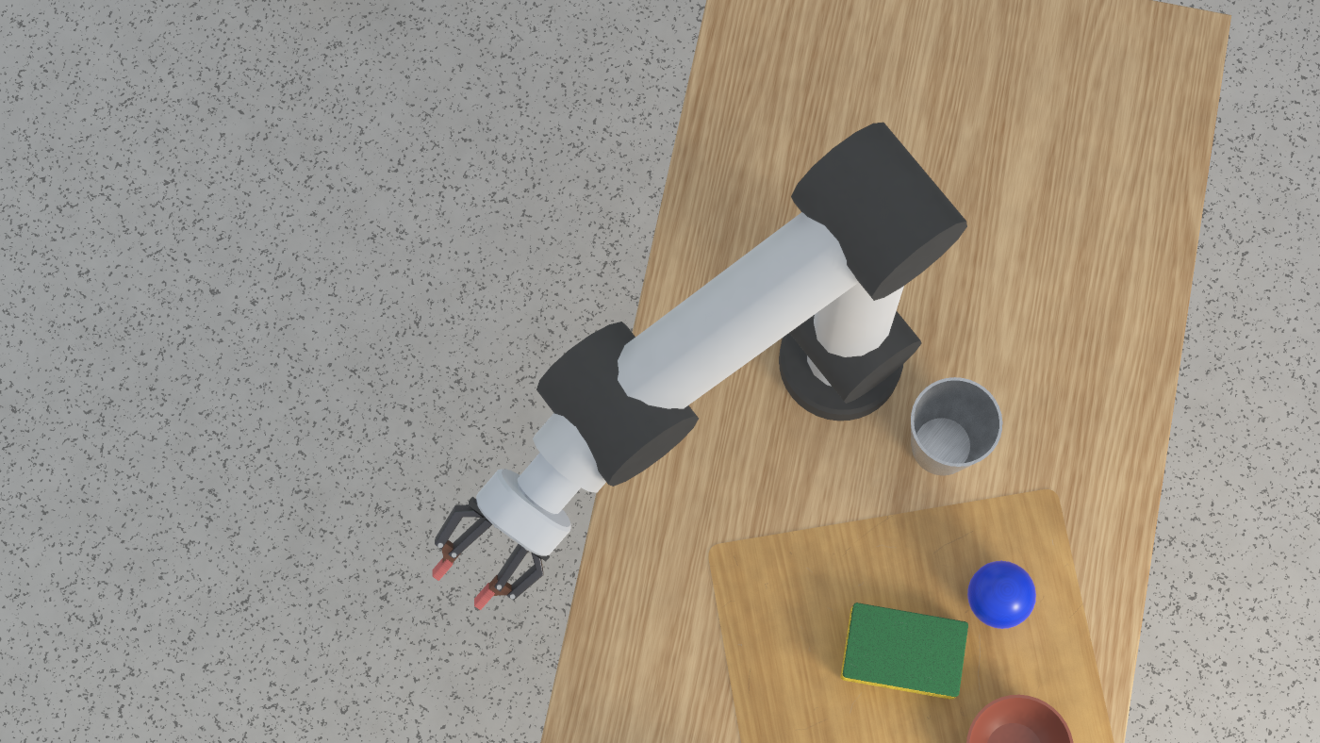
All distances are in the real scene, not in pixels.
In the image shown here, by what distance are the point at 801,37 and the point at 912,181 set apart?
64.1 cm

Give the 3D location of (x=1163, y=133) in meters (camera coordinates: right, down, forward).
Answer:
(0.540, -0.255, 2.101)

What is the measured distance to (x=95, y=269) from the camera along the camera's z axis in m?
2.724

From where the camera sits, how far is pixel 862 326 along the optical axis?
69.60 inches

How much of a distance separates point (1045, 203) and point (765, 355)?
34.4 centimetres

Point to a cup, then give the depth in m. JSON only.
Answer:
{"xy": [954, 425], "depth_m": 2.014}

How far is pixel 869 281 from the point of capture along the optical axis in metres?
1.537

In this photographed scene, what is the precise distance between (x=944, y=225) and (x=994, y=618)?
54.2 cm

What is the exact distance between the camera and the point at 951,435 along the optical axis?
6.598 feet

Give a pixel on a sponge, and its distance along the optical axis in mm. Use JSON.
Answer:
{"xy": [904, 651], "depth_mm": 1927}

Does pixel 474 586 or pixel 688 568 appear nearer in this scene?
pixel 688 568

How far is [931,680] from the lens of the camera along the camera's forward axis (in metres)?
1.919

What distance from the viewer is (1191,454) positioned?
265.2 centimetres

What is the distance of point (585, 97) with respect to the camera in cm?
278.9

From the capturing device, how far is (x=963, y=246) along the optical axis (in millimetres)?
2068

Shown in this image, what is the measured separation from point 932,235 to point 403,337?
4.317ft

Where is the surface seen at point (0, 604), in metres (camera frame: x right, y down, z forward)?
(-0.876, 0.310, 2.603)

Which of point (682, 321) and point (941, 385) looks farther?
point (941, 385)

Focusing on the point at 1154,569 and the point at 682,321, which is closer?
the point at 682,321
